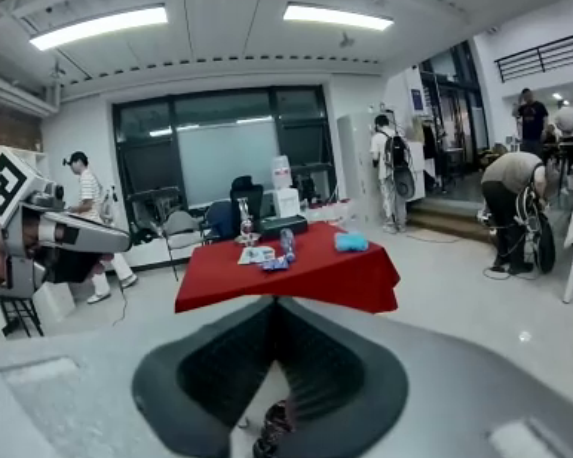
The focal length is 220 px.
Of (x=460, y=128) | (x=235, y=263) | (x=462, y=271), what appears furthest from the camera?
(x=460, y=128)

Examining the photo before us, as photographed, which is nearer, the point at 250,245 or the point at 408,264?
the point at 250,245

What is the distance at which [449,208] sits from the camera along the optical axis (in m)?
3.065

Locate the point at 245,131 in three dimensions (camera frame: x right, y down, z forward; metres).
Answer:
(-0.672, -1.604, 3.400)

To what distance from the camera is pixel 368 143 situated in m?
3.235

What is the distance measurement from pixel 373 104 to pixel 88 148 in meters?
4.585

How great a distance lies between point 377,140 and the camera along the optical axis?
9.371ft

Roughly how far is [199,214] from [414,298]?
3.088 meters

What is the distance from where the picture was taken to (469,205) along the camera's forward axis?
2.825 m

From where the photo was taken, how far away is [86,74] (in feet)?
6.376

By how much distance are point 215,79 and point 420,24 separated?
3120 millimetres

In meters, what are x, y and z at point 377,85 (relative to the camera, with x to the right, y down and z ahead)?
(1.810, -2.698, 3.586)

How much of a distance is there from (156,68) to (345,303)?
3641 mm

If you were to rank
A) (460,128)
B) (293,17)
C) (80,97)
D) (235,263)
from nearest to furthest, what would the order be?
(235,263) → (293,17) → (80,97) → (460,128)

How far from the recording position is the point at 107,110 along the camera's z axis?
242.8 centimetres

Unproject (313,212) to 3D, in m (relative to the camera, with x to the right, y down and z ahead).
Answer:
(0.430, -0.249, 3.474)

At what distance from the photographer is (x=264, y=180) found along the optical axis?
366.0 cm

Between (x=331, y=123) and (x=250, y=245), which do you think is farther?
(x=331, y=123)

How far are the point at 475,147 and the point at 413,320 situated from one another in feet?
17.170

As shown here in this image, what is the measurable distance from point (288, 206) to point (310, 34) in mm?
2407

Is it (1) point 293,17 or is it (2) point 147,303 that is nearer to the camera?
(1) point 293,17

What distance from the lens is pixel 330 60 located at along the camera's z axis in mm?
3129

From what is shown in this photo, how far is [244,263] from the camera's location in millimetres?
947
